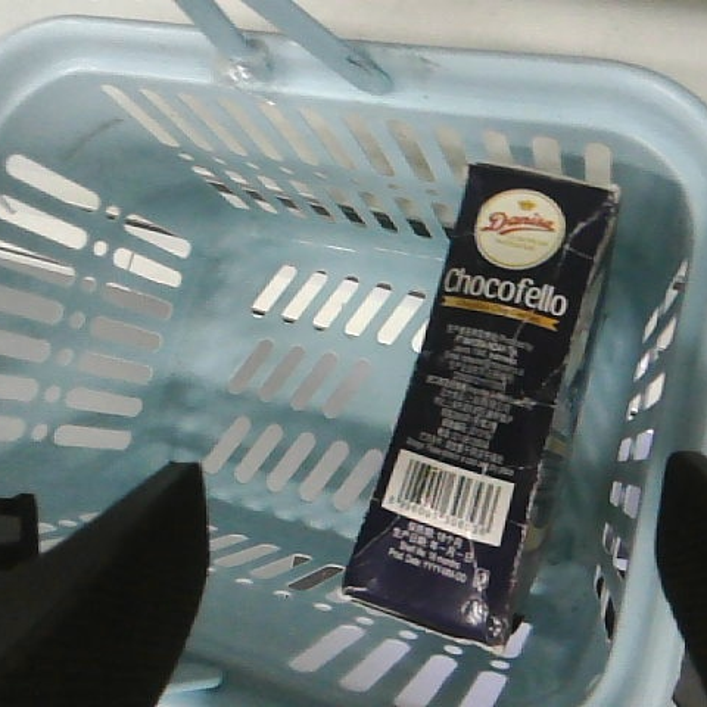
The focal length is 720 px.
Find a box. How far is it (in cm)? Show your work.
Pixel: (497, 396)
Edges: (425, 626), (542, 173)
Size in pixels = √((542 - 425)² + (626 - 173)²) = 468 px
Physical size ≈ 11.7 cm
Distance = focal length × physical size / size in pixels = 720 × 11.7 / 468 = 18.0 cm
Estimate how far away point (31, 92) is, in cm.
25.4
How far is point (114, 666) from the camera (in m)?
0.09
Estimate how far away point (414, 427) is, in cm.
18.5
